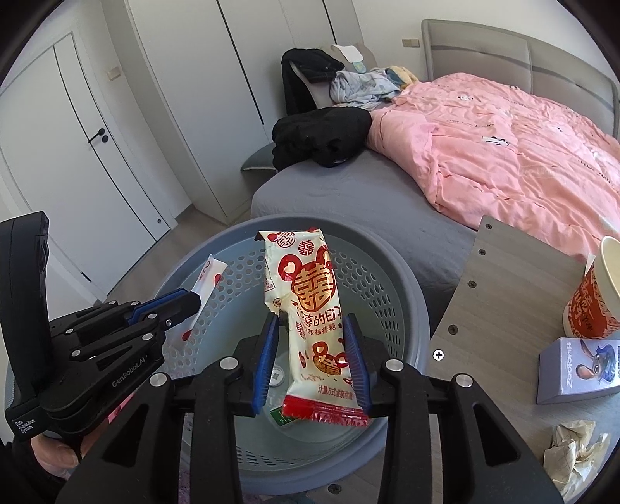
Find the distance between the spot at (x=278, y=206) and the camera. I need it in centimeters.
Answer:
Around 60.0 centimeters
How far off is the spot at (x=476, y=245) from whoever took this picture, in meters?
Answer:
Around 0.197 meters
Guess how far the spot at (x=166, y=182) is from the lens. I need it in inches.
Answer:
Around 58.9 inches
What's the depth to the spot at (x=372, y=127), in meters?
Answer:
Around 0.608 meters
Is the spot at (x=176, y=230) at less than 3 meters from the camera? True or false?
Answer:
True
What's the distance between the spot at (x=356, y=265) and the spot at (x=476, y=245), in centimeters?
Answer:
Around 12.9 centimeters
